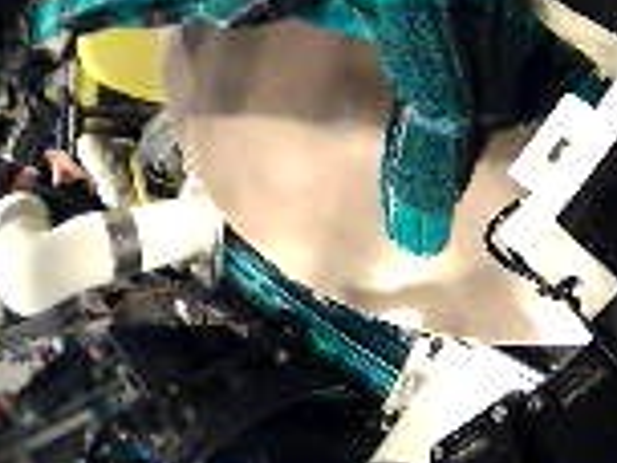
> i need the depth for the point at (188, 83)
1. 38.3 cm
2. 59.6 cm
1.
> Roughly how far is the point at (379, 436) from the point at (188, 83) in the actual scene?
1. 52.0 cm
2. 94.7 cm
1.
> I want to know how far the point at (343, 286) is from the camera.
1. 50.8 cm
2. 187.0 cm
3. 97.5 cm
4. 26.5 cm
4.
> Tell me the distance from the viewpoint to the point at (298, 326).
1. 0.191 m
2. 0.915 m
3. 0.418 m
3.
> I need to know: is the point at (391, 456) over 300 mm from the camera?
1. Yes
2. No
2.
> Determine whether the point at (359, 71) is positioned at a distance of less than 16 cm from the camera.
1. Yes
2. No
2.
